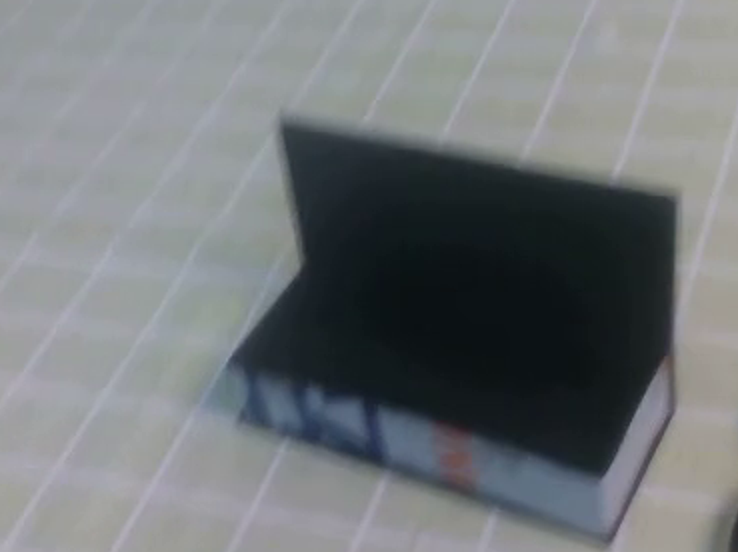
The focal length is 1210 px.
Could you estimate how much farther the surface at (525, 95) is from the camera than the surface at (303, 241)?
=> The surface at (525, 95) is farther by 16.0 cm.
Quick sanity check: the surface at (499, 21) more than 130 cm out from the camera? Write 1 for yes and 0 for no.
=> 0
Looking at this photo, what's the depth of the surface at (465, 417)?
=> The surface at (465, 417) sits about 45.3 cm away.
